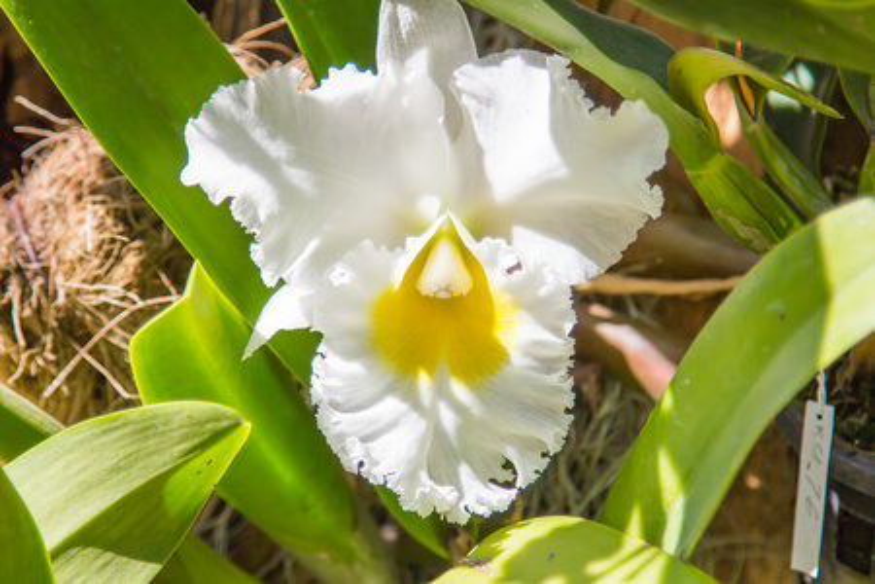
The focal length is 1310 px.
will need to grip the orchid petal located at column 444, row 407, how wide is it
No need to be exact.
~7 centimeters.
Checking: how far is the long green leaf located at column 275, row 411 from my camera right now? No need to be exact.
~42 centimeters.
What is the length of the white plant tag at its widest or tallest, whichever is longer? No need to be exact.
~6 centimeters.
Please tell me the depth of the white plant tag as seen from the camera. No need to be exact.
~41 centimeters.
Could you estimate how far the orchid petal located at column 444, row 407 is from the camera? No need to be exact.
~37 centimeters.
